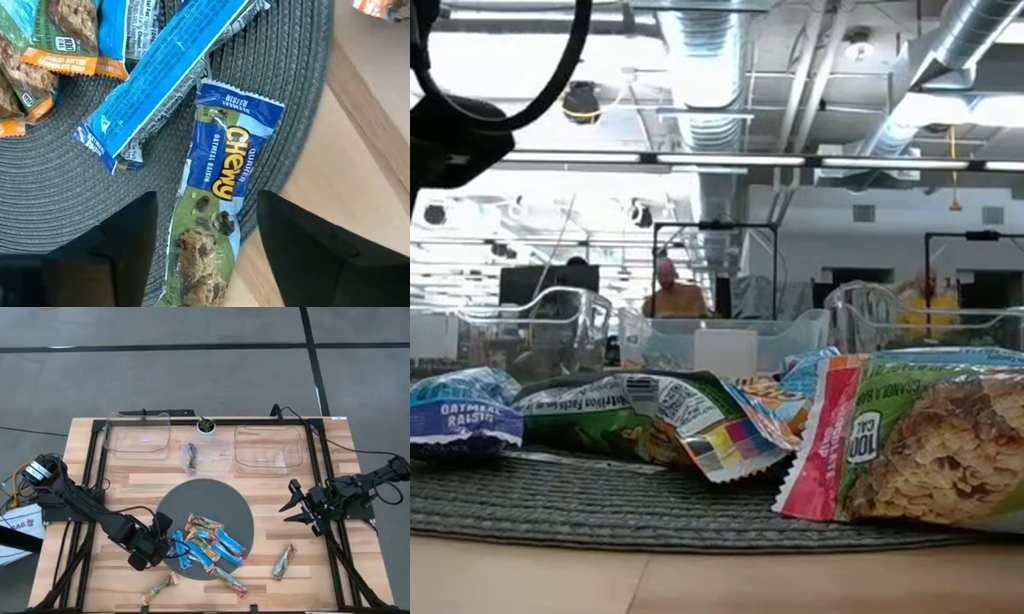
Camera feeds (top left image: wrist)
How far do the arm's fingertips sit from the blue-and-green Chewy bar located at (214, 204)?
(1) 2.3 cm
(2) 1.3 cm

(1) 2.3 cm

